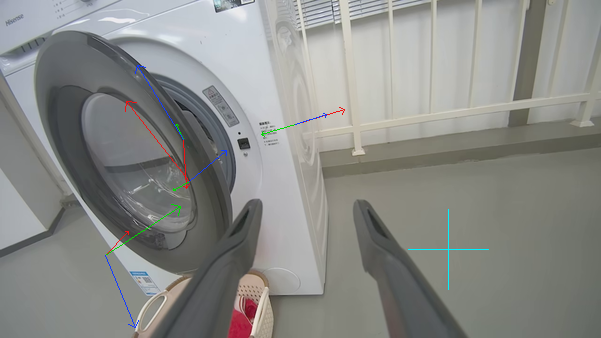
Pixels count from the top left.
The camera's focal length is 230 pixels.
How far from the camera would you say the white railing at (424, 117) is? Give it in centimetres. About 126.7 centimetres
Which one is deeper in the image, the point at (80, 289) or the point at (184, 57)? The point at (80, 289)
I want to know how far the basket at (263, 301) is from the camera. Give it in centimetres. About 49.9 centimetres
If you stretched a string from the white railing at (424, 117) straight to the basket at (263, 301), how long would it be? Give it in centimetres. About 127.0 centimetres
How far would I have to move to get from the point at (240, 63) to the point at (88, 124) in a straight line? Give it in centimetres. About 37.2 centimetres
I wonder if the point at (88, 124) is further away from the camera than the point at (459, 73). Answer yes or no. No
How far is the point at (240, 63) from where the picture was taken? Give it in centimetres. About 39.1 centimetres
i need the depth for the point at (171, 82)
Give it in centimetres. About 44.2 centimetres
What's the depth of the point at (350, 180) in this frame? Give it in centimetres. About 128.5 centimetres
